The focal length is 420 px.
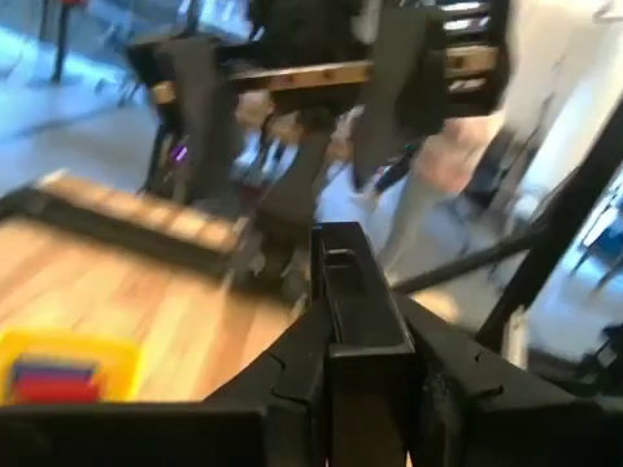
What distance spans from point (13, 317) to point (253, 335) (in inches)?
10.14

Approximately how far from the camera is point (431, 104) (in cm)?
18.6

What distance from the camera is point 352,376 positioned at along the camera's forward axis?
74 millimetres

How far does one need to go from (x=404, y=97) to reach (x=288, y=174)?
38.3cm

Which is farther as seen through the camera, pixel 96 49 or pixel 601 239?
pixel 96 49

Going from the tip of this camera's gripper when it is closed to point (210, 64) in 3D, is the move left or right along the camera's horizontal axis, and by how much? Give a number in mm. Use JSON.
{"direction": "left", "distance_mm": 59}

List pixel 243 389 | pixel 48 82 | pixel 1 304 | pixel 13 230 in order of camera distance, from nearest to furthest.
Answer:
pixel 243 389
pixel 1 304
pixel 13 230
pixel 48 82

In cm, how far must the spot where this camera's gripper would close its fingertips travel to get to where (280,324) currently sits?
48.3

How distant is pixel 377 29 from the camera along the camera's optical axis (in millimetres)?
170

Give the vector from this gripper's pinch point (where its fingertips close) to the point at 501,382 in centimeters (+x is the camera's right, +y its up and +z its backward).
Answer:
(1.5, -0.2, 4.8)

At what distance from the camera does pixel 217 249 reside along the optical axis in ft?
2.179

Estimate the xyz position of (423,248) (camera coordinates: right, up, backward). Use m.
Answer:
(0.902, -0.120, -3.349)

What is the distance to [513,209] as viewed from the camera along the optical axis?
391.3 centimetres

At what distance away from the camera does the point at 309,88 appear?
0.693 ft

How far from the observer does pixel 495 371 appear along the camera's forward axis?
0.064 metres

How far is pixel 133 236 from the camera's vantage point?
2.049 feet

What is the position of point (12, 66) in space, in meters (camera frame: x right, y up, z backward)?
(-2.850, 1.590, -4.071)

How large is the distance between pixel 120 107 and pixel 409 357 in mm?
4867

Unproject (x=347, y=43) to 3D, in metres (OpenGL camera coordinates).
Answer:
(0.017, 0.090, -0.199)

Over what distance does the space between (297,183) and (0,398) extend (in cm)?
37.3

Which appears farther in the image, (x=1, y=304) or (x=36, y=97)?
(x=36, y=97)

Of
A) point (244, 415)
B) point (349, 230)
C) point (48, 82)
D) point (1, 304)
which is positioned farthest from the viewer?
point (48, 82)

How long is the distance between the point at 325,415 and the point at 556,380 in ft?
2.415

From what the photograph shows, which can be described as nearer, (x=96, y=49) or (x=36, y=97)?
(x=36, y=97)

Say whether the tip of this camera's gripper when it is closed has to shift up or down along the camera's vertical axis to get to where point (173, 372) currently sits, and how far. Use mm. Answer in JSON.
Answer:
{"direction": "down", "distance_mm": 125}

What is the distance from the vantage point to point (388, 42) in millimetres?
170

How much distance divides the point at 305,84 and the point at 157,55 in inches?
2.78
